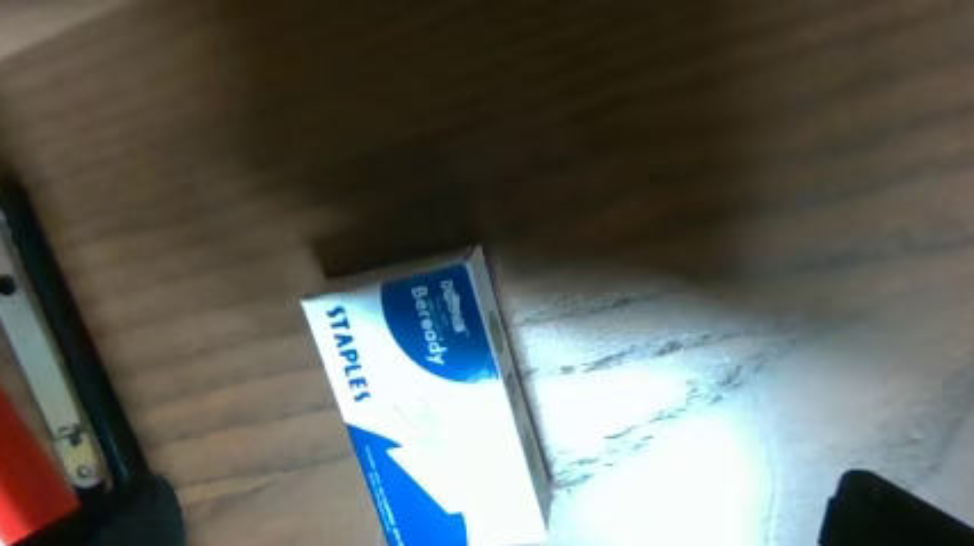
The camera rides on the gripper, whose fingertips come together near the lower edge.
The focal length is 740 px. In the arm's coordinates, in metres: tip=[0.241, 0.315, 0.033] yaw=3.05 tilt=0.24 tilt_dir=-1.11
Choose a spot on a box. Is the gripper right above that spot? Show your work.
Box: pixel (403, 323)
Going straight down, the gripper lands at: (519, 433)
Gap right in the picture ≈ -0.019 m
Gap up in the picture ≈ 0.018 m
Picture right, in the arm's axes = (cos(yaw), sin(yaw)) = (cos(3.05), sin(3.05)) = (-0.996, 0.091)
Picture up, in the arm's axes = (-sin(yaw), cos(yaw)) = (-0.091, -0.996)
Move = gap right × picture right + gap up × picture up = -0.019 × (-0.996, 0.091) + 0.018 × (-0.091, -0.996) = (0.017, -0.020) m
Goal = tip + move = (0.241, 0.315) + (0.017, -0.020) = (0.258, 0.295) m
Distance to move = √(0.017² + (-0.020)²) = 0.026 m
Lined up (within 0.02 m)? 0.026 ≥ 0.02, so no
